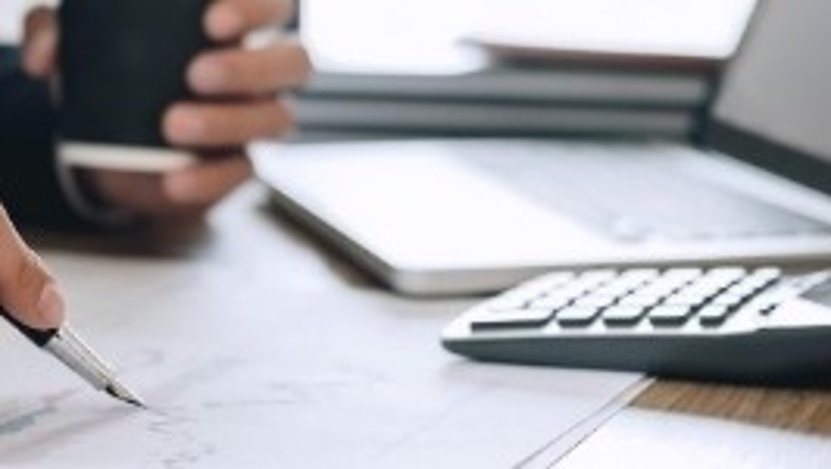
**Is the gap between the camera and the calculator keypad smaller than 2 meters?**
Yes.

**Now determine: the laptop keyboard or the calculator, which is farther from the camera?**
Probably the laptop keyboard.

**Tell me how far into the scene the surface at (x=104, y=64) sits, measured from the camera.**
Depth: 1.34 meters.

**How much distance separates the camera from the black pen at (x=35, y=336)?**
It's about 1.04 meters away.

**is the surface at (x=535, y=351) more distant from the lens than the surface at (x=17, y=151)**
No.

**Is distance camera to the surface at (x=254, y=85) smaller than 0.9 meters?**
No.

